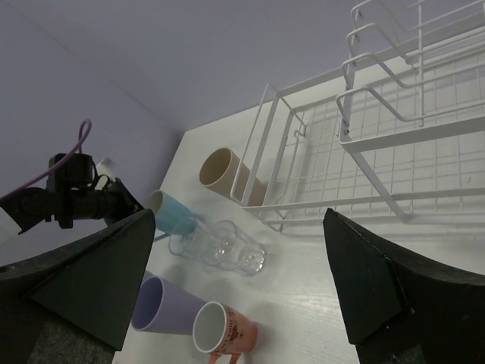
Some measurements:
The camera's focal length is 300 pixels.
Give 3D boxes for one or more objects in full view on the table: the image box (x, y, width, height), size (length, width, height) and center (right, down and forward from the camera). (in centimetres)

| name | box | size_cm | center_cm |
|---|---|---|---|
| clear glass mug | [169, 218, 97, 57] | [28.0, 9.7, 1.9] | [-6.3, 12.9, 64.2] |

